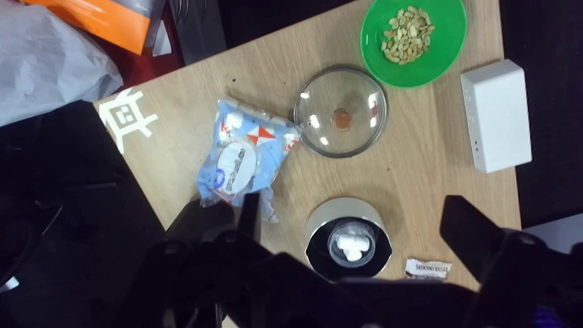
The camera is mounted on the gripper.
1. Out of the point at x=355, y=25 and the point at x=417, y=296, which is closer in?
A. the point at x=417, y=296
B. the point at x=355, y=25
A
2. whether the blue marshmallow bag located at x=251, y=150 is farther from the viewer than the point at x=64, y=214
A. No
B. Yes
A
3. At what distance from the camera does the point at x=364, y=56 appear?
A. 1038mm
B. 2056mm
C. 264mm
D. 524mm
D
4. Measure the point at x=417, y=296 to the blue marshmallow bag located at x=251, y=150, straight line.
A. 527mm
B. 344mm
C. 807mm
D. 1236mm
A
